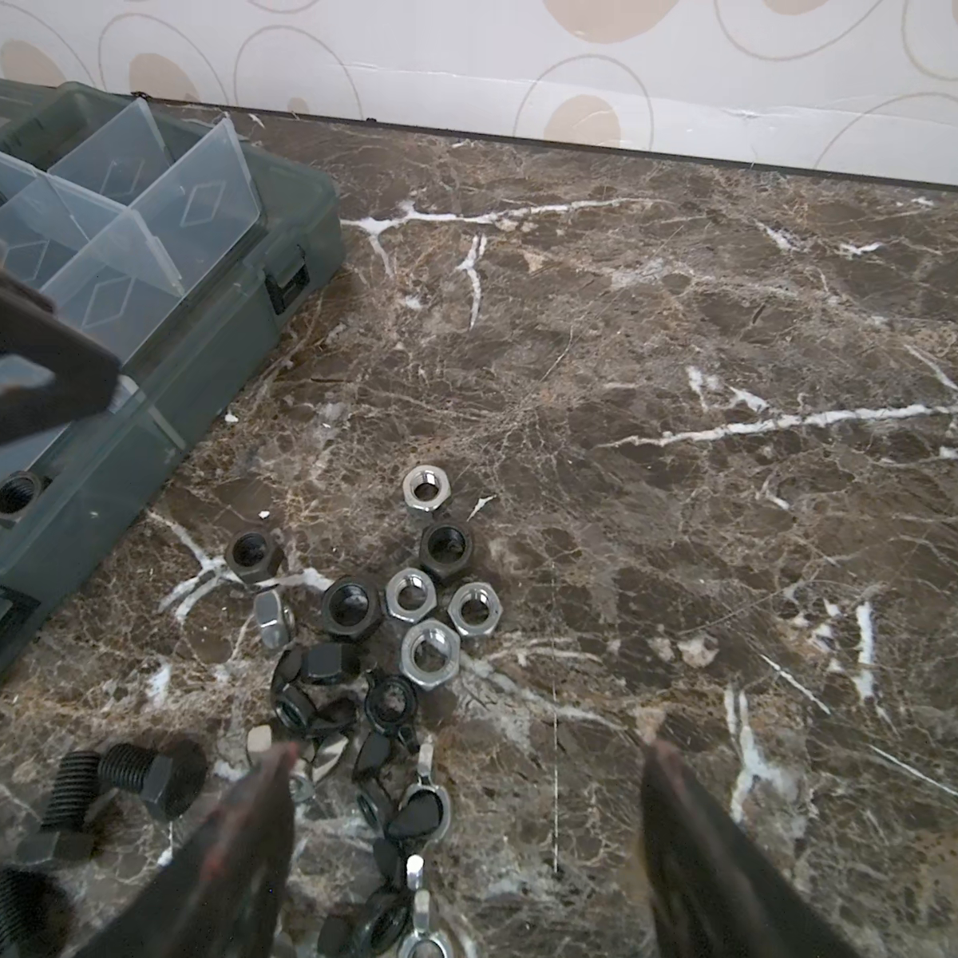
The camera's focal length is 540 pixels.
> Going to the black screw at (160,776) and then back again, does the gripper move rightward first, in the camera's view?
No.
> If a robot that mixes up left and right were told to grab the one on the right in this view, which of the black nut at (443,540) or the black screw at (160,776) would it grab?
The black screw.
